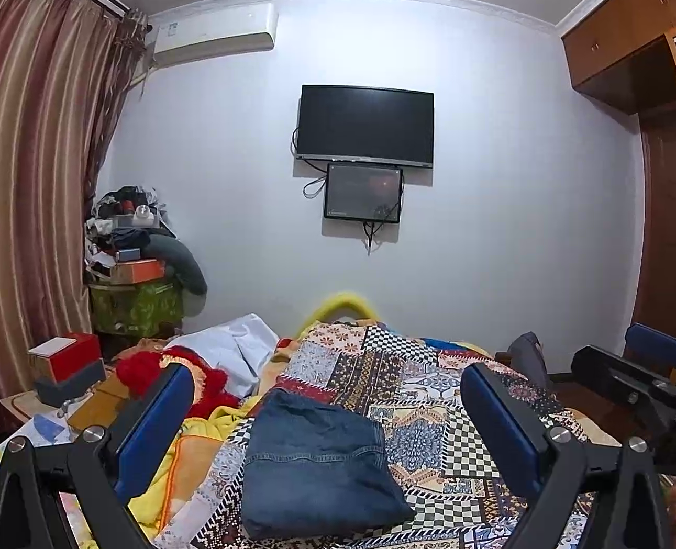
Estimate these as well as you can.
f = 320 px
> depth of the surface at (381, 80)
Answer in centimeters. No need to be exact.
162 centimeters from the camera.
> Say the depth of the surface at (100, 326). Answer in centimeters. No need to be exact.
Approximately 144 centimeters.
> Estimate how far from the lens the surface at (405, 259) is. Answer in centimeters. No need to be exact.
The surface at (405, 259) sits about 177 centimeters away.
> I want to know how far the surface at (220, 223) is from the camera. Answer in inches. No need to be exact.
Maybe 71 inches.
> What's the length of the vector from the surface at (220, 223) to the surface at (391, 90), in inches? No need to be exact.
About 49 inches apart.
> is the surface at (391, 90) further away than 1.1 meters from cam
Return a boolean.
true
